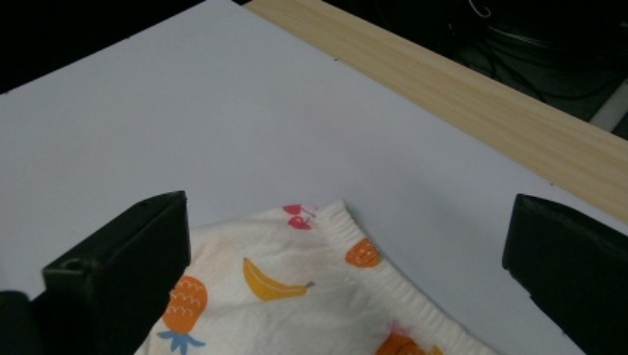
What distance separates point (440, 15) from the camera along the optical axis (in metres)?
1.19

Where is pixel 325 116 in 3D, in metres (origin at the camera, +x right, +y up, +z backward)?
(0.009, 0.049, -0.260)

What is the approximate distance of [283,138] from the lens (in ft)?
0.82

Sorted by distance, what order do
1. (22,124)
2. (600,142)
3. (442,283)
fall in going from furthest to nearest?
(22,124) > (600,142) > (442,283)

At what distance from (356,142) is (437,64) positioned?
14.9 cm

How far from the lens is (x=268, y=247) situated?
0.19 meters

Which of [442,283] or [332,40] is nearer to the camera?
[442,283]

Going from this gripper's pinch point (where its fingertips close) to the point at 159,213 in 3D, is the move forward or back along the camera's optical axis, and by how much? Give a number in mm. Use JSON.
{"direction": "back", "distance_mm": 40}

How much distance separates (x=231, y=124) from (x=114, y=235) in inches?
8.18

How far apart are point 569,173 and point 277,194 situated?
0.21 metres

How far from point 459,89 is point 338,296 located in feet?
0.75

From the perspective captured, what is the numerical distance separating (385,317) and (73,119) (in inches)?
11.92

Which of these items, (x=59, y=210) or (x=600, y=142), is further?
(x=600, y=142)

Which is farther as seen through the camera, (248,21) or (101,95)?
(248,21)

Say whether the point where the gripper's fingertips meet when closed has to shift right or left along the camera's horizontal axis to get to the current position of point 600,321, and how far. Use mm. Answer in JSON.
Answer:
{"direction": "right", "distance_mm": 49}

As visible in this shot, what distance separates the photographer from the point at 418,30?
1.24 meters

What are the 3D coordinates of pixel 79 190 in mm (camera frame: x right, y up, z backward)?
(-172, -9, -235)

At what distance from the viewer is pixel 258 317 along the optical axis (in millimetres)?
165

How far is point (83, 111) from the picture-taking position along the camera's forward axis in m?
0.29

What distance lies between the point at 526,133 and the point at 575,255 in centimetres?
23.2

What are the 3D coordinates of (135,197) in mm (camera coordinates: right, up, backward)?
(-126, -14, -228)

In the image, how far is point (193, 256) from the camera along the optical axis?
0.19 meters

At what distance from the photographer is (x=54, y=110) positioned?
0.29 m

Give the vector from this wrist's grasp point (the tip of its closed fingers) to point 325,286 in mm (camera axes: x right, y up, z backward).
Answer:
(-3, -52, -60)

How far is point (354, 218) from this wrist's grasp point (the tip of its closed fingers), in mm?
95

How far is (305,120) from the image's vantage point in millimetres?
258

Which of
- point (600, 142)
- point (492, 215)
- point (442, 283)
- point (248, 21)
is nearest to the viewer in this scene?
point (442, 283)
